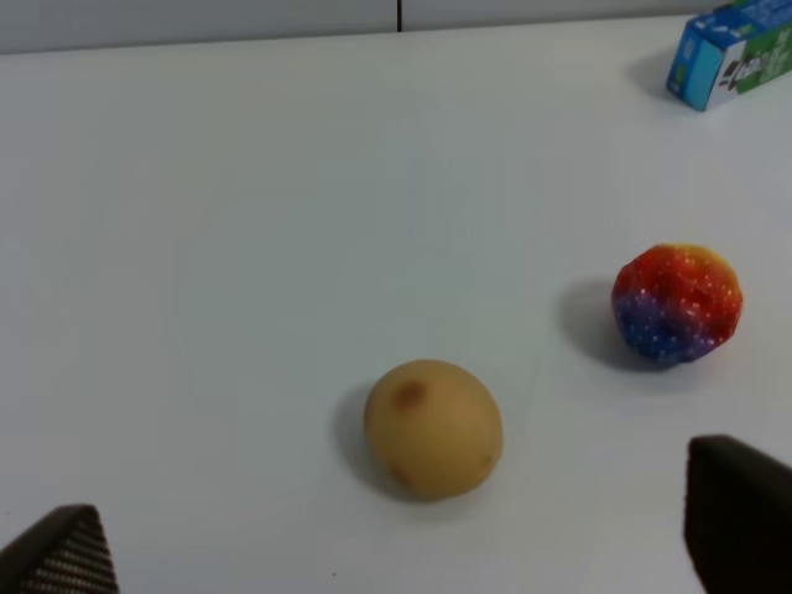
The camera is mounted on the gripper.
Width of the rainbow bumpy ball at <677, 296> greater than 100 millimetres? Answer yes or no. No.
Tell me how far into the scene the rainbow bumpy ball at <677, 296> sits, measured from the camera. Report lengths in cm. It's roughly 42.3 centimetres from the lens.
